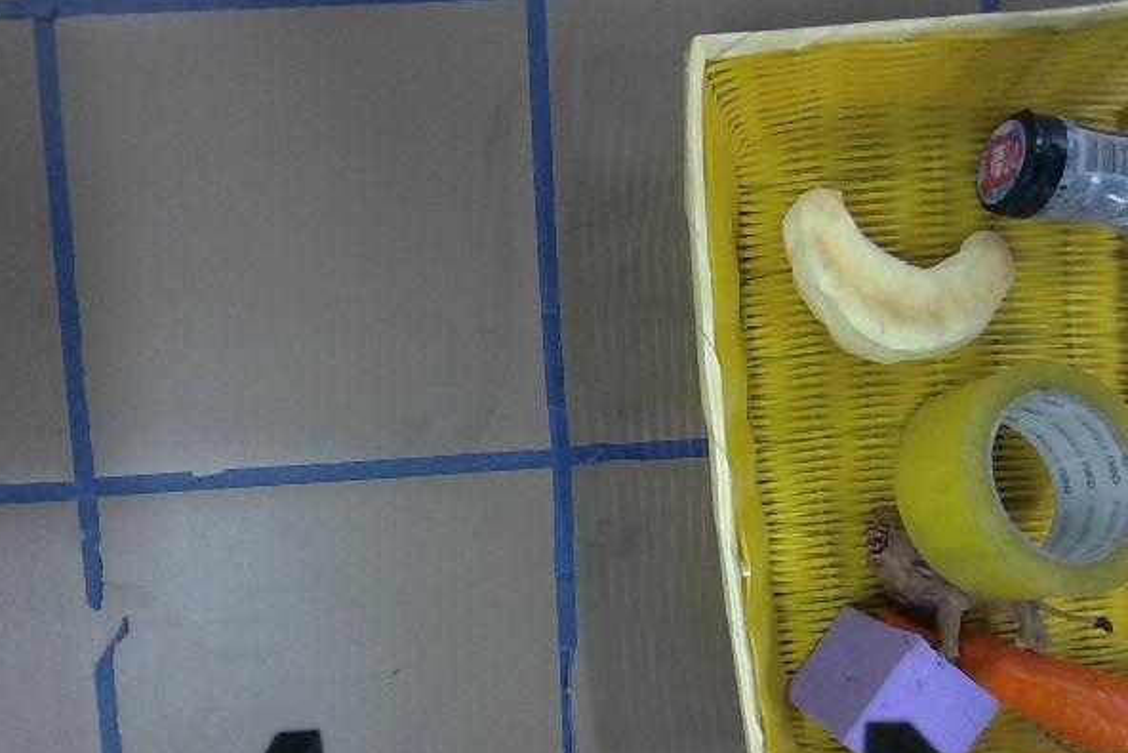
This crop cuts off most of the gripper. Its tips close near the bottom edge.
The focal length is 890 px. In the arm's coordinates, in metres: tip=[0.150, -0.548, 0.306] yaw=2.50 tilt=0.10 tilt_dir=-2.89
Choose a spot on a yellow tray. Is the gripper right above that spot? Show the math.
Yellow tray: at (881, 111)
Going straight down, the gripper lands at: (515, 523)
Offset right in the image ~ 0.185 m
Offset up in the image ~ 0.203 m
Image right, in the arm's axes = (cos(yaw), sin(yaw)) = (cos(2.50), sin(2.50)) = (-0.801, 0.598)
Image up, in the arm's axes = (-sin(yaw), cos(yaw)) = (-0.598, -0.801)
Move = offset right * image right + offset up * image up = 0.185 * (-0.801, 0.598) + 0.203 * (-0.598, -0.801) = (-0.270, -0.052) m
New position = tip + move = (0.150, -0.548) + (-0.270, -0.052) = (-0.120, -0.600) m
Length of the move = sqrt((-0.270)**2 + (-0.052)**2) = 0.275 m
Lined up (within 0.02 m)? 0.275 >= 0.02, so no
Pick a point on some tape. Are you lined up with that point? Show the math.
Tape: at (1071, 416)
Going straight down, the gripper lands at: (515, 523)
Offset right in the image ~ 0.266 m
Offset up in the image ~ 0.050 m
Image right, in the arm's axes = (cos(yaw), sin(yaw)) = (cos(2.50), sin(2.50)) = (-0.801, 0.598)
Image up, in the arm's axes = (-sin(yaw), cos(yaw)) = (-0.598, -0.801)
Move = offset right * image right + offset up * image up = 0.266 * (-0.801, 0.598) + 0.050 * (-0.598, -0.801) = (-0.243, 0.119) m
New position = tip + move = (0.150, -0.548) + (-0.243, 0.119) = (-0.093, -0.429) m
Length of the move = sqrt((-0.243)**2 + 0.119**2) = 0.271 m
Lined up (within 0.02 m)? 0.271 >= 0.02, so no
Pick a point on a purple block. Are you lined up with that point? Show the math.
Purple block: at (871, 671)
Going straight down, the gripper lands at: (515, 523)
Offset right in the image ~ 0.162 m
Offset up in the image ~ -0.067 m
Image right, in the arm's axes = (cos(yaw), sin(yaw)) = (cos(2.50), sin(2.50)) = (-0.801, 0.598)
Image up, in the arm's axes = (-sin(yaw), cos(yaw)) = (-0.598, -0.801)
Move = offset right * image right + offset up * image up = 0.162 * (-0.801, 0.598) + (-0.067) * (-0.598, -0.801) = (-0.090, 0.151) m
New position = tip + move = (0.150, -0.548) + (-0.090, 0.151) = (0.060, -0.397) m
Length of the move = sqrt((-0.090)**2 + 0.151**2) = 0.176 m
Lined up (within 0.02 m)? 0.176 >= 0.02, so no
